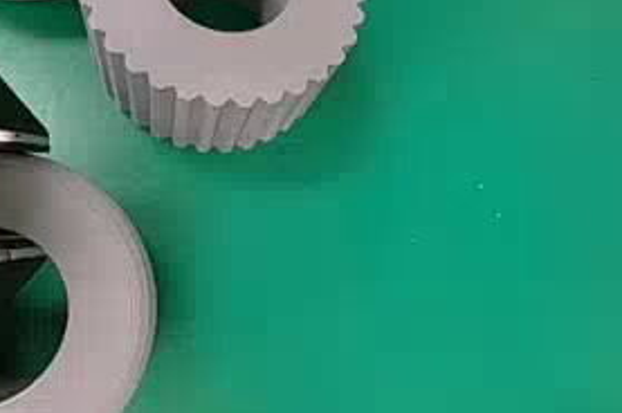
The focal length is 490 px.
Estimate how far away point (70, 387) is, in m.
0.13
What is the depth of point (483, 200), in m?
0.22
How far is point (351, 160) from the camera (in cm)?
21.8
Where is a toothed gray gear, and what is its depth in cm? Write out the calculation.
Pixel: (214, 86)
Opposite edges: (90, 37), (355, 37)
Apparent span = 355 - 90 = 265 px
Actual span ≈ 9.2 cm
Depth = focal length * actual span / apparent span = 490 * 9.2 / 265 = 17.0 cm
